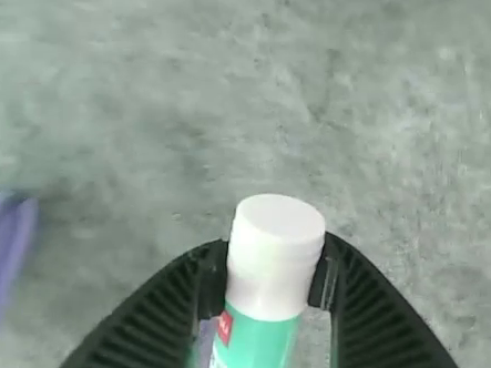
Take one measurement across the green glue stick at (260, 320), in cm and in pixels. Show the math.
True span ≈ 2.0 cm
Endpoints: (222, 314), (297, 327)
Span in the image = √((297 - 222)² + (327 - 314)²) = 76 px
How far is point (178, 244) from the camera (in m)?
0.223
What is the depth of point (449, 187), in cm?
20.3
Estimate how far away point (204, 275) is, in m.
0.114
